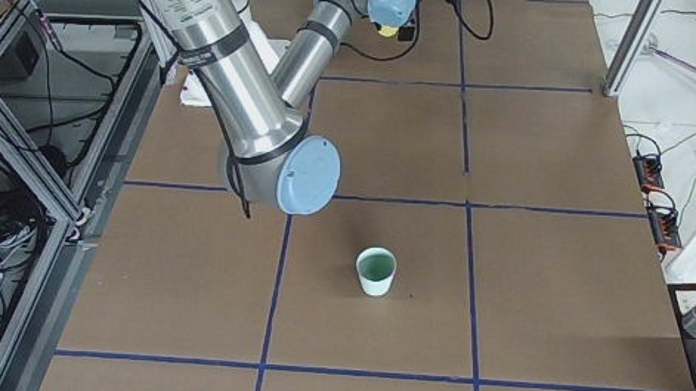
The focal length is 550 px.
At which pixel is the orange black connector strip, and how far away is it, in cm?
(665, 223), 128.4 cm
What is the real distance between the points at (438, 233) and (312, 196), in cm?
46.2
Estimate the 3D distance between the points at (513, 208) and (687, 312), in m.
0.40
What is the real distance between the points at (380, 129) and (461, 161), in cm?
22.2
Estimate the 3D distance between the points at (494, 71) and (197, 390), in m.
1.09
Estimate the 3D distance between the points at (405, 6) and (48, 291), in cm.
175.9
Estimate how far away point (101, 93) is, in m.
2.47
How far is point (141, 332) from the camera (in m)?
1.06
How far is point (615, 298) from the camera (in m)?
1.10
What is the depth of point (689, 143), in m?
1.48
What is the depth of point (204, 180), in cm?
127.4
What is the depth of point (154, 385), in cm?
100.2
